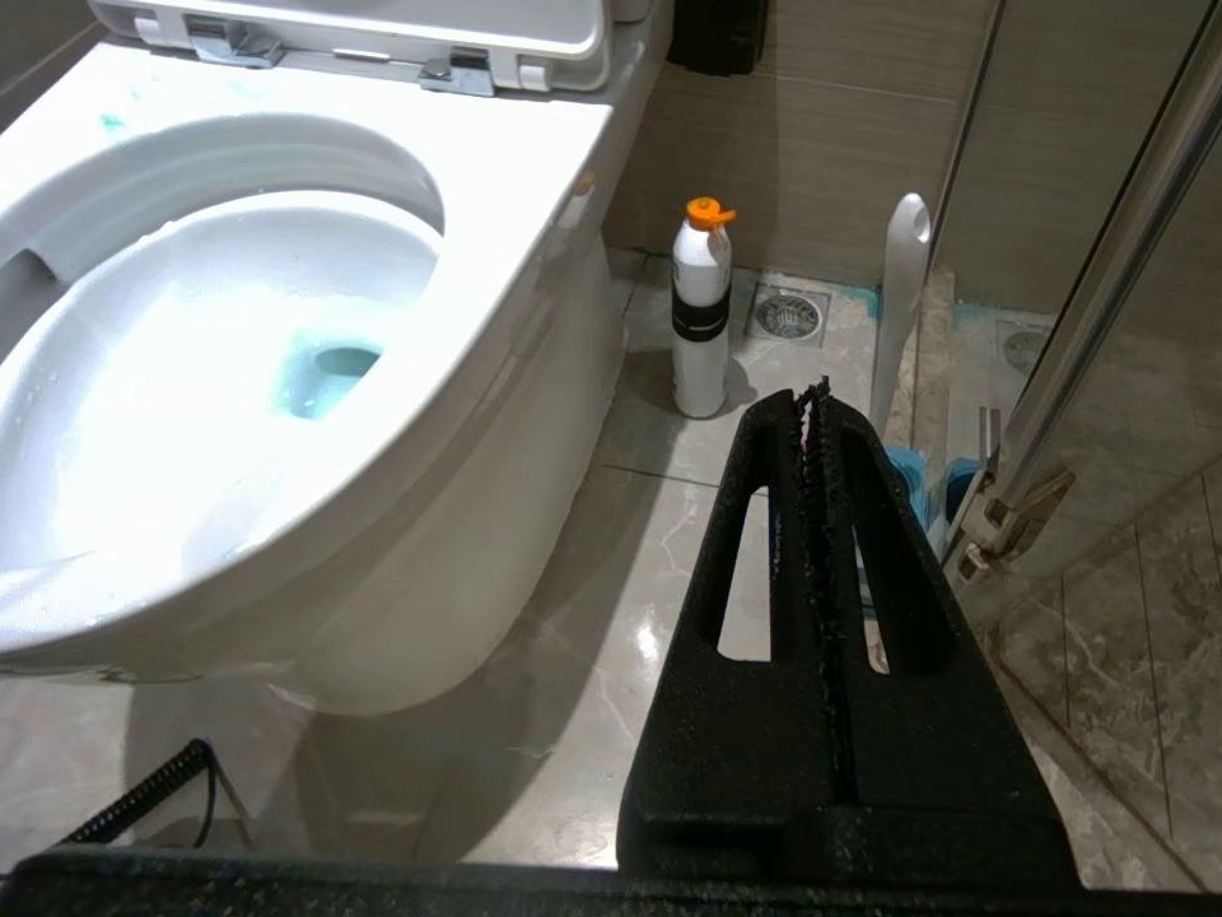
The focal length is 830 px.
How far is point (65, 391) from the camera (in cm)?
54.8
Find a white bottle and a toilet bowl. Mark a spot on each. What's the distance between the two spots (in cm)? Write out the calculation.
White bottle: at (700, 320), depth ~ 81.9 cm
Toilet bowl: at (502, 167), depth ~ 55.6 cm
Difference in the image plane ~ 14.4 cm
Depth difference = 81.9 - 55.6 = 26.3 cm
Total distance = sqrt(difference in the image plane**2 + depth difference**2) = sqrt(14.4**2 + 26.3**2) = 30.0 cm
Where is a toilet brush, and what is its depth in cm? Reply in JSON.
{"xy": [900, 273], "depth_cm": 52.2}
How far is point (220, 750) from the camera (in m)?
0.702
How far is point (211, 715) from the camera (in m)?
0.721
